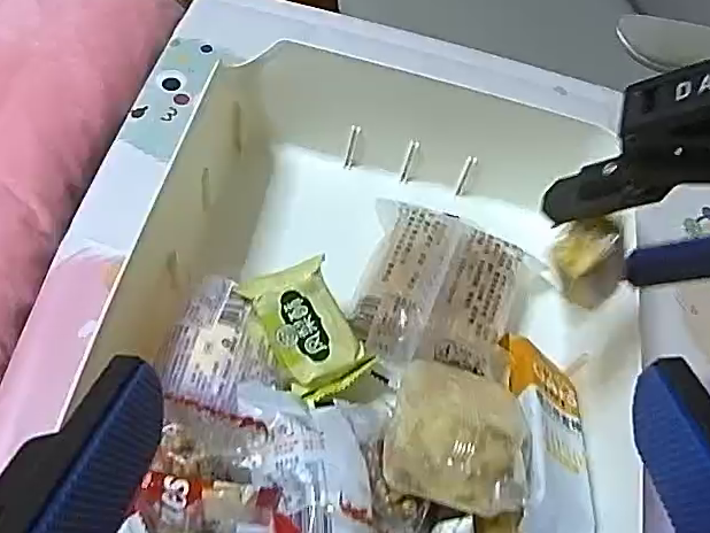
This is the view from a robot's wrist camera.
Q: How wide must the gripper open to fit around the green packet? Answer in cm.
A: 4.0
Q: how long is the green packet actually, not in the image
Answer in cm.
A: 6.7
